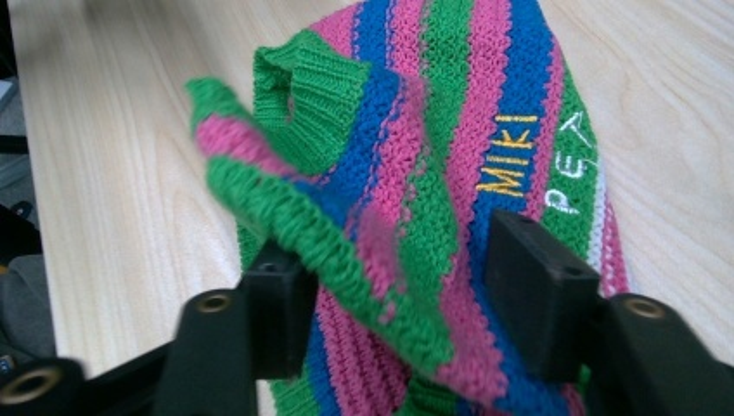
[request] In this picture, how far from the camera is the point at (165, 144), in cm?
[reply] The estimated depth of the point at (165, 144) from the camera is 18.4 centimeters.
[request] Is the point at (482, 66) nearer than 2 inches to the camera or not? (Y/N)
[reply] N
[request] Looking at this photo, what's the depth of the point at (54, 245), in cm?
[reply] The point at (54, 245) sits 17.4 centimeters from the camera.
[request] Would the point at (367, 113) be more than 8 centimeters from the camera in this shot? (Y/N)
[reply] Y
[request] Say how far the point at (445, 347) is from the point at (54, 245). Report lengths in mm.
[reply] The real-world distance between the point at (445, 347) and the point at (54, 245) is approximately 188 millimeters.
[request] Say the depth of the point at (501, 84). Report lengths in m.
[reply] The range from the camera to the point at (501, 84) is 0.129 meters.
